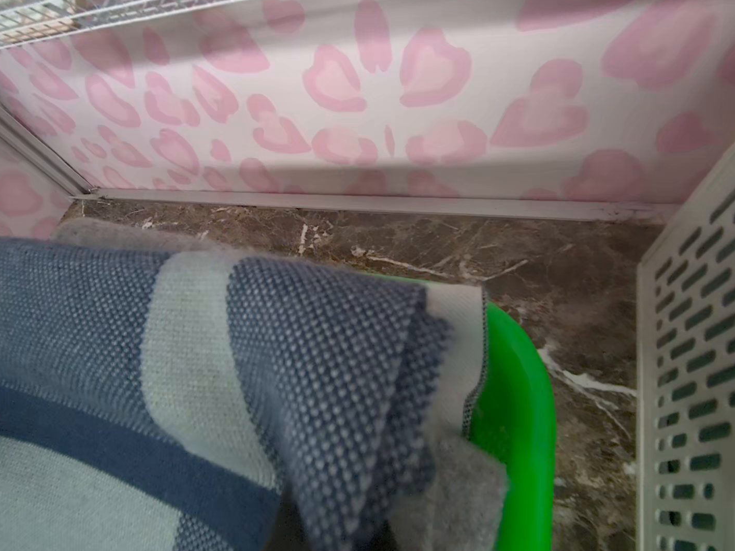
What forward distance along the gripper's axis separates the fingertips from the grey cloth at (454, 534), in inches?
About 0.8 inches, forward only.
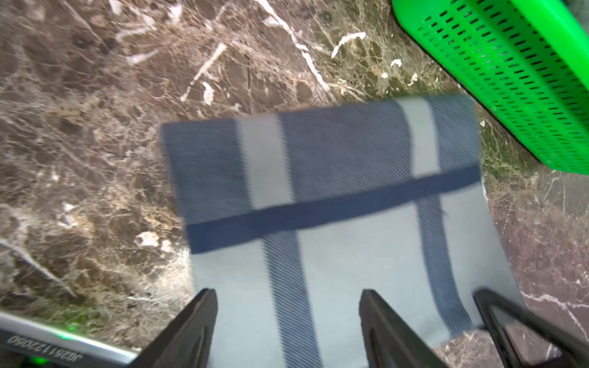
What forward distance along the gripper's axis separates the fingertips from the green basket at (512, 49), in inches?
About 4.8 inches, forward only.
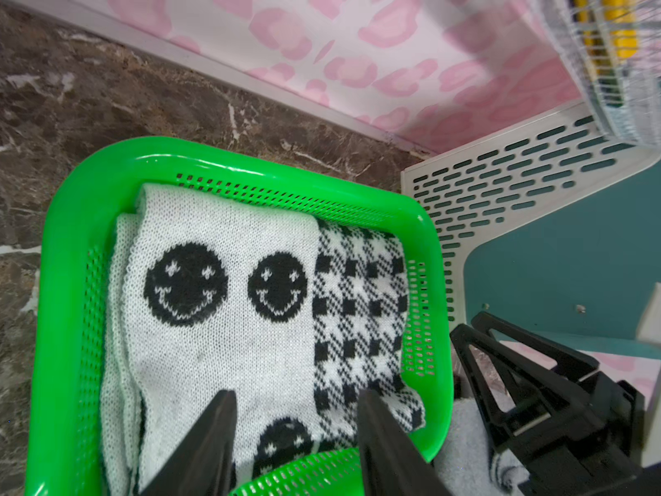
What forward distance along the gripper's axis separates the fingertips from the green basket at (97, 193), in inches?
About 3.6 inches, forward only.
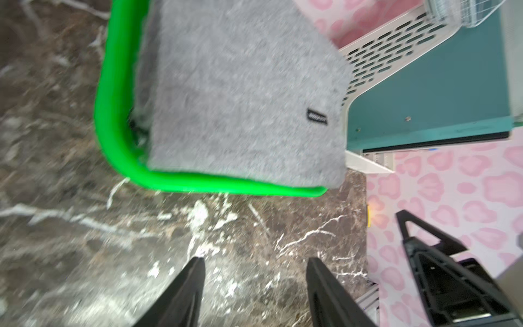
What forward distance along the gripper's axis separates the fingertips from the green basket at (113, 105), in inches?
About 4.0 inches, forward only.
